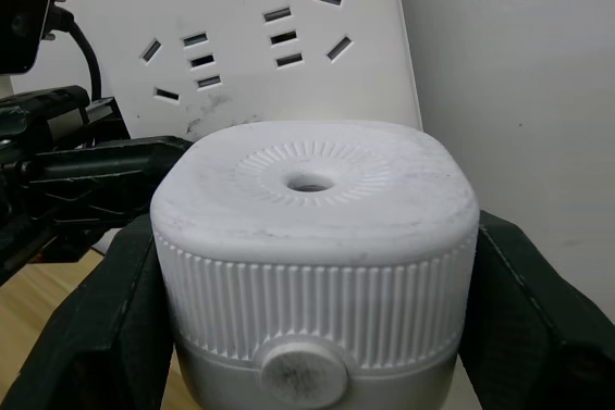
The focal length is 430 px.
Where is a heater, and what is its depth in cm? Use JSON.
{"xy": [314, 238], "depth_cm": 6.0}
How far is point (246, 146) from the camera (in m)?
0.10
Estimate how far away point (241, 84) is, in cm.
11.8
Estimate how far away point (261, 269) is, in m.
0.06
